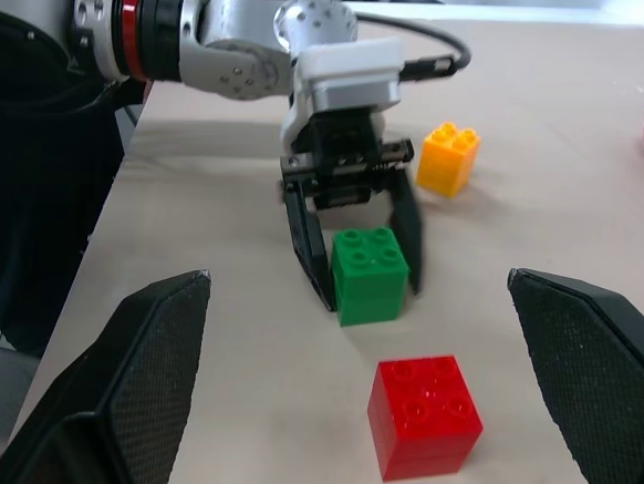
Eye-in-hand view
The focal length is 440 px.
the spot at (461, 251) observed depth:
26.8 cm
depth of the spot at (427, 451):
15.6 cm
sensor-to-spot at (100, 247) distance:
26.0 cm
